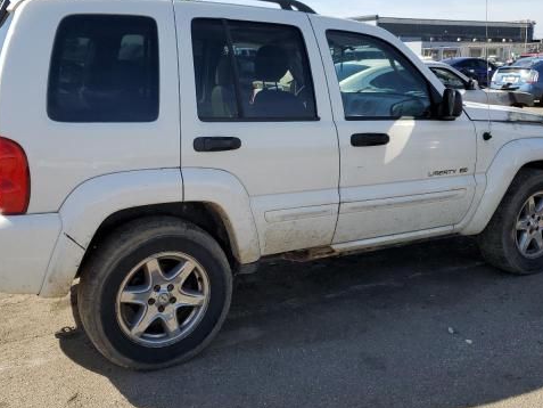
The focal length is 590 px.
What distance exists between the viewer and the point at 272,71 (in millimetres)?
3542

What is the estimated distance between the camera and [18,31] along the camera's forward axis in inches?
111

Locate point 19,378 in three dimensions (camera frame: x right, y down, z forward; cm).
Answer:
(-138, 96, 318)

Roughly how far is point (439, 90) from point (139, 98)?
7.14ft

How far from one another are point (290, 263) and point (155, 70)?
2383 millimetres

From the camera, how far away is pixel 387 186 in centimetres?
389

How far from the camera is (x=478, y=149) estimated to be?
4.29 m

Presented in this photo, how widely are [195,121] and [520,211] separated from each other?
2803mm

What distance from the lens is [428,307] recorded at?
4186mm

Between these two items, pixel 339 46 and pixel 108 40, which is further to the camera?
pixel 339 46

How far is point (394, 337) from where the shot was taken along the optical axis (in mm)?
3723

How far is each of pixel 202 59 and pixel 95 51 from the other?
594 mm

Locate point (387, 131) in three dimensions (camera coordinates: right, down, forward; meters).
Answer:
(0.75, -0.47, 3.83)

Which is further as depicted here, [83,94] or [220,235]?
[220,235]

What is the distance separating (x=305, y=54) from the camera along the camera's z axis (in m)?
3.62

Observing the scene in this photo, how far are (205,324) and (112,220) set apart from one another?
2.73 feet

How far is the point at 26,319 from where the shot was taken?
387 centimetres

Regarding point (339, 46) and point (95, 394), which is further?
point (339, 46)

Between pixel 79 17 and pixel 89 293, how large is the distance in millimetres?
1427

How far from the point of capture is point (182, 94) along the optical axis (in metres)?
3.15

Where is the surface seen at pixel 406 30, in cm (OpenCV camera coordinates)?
(1371, -1760, 5967)
